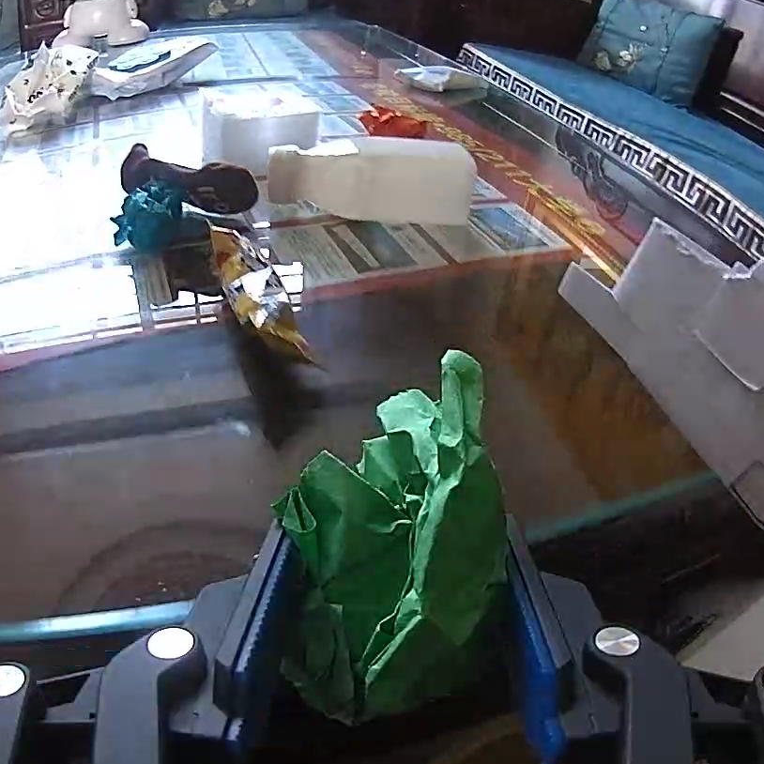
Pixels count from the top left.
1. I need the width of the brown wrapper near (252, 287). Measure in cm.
2.6 cm
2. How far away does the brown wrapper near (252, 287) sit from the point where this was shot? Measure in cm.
25.9 cm
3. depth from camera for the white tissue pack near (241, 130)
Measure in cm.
39.2 cm
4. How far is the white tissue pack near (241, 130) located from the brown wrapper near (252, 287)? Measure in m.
0.205 m
